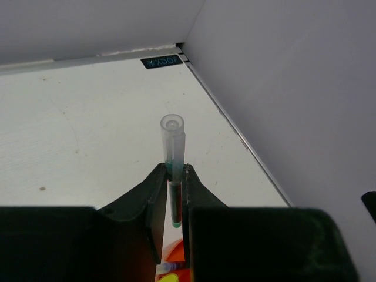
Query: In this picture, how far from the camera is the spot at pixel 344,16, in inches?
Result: around 14.1 in
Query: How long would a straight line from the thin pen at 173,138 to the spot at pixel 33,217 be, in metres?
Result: around 0.090 m
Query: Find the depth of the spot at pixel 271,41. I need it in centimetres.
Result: around 45.9 cm
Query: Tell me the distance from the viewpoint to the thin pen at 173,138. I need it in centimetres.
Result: around 12.1 cm
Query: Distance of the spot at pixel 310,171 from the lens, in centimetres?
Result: around 47.8 cm
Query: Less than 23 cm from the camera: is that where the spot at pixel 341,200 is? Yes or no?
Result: no
